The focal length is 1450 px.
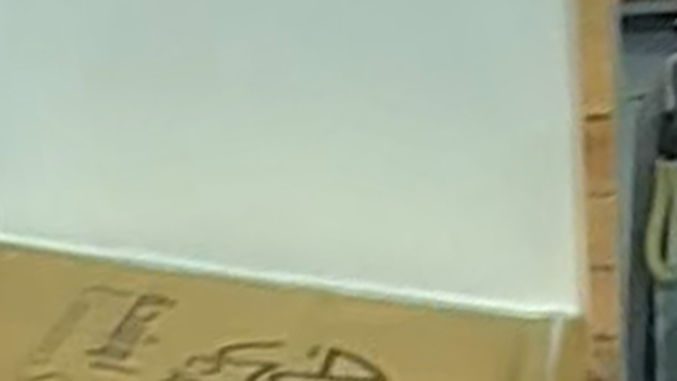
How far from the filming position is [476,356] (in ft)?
2.420

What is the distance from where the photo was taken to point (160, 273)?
80.9cm

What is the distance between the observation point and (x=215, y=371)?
723 mm

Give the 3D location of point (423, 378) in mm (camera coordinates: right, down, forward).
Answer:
(42, 93, 717)

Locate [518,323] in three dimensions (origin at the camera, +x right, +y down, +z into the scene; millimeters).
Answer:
(96, 71, 769)

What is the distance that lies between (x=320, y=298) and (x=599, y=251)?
16.5cm

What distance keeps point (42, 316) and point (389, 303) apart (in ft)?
0.600

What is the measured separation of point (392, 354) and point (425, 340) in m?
0.025

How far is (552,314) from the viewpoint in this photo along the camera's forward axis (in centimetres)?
78.0

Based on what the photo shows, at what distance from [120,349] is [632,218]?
12.09 inches

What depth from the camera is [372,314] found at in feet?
2.576

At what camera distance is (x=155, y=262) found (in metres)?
0.825

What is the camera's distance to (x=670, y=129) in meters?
0.794

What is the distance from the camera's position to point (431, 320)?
781mm

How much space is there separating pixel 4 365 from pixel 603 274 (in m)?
0.293

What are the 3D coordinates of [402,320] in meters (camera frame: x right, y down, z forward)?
(0.034, 0.070, 0.781)

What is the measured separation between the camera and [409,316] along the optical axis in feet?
2.570
